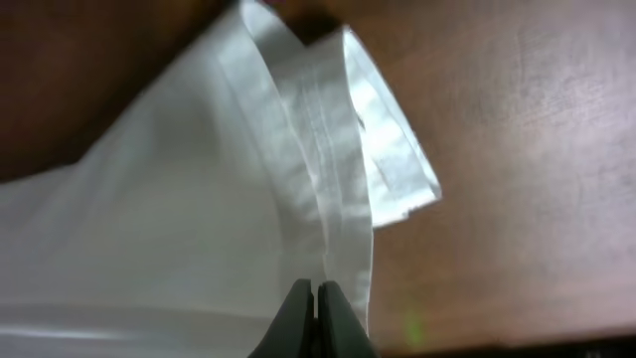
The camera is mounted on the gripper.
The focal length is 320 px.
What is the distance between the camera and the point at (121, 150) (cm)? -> 19.3 centimetres
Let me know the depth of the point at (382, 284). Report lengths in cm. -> 25.4 centimetres
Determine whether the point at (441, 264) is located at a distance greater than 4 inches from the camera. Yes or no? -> yes
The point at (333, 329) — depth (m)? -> 0.064 metres
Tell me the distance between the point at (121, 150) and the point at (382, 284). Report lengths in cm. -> 20.6 centimetres
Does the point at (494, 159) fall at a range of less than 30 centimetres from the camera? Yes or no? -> yes
